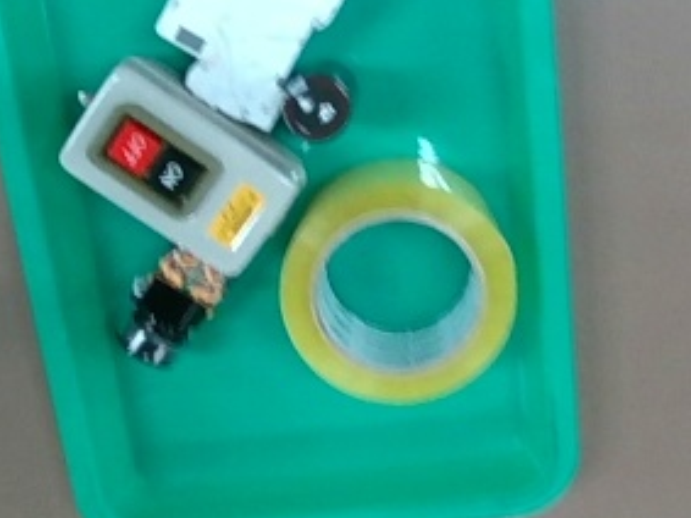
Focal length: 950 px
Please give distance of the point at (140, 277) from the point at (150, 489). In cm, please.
12.2 centimeters.
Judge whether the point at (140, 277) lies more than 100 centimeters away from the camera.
No.
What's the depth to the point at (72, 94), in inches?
18.3 inches.
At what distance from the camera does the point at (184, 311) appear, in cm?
47.4 centimeters.
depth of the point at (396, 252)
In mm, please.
490 millimeters.
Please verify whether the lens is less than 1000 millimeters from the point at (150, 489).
Yes.
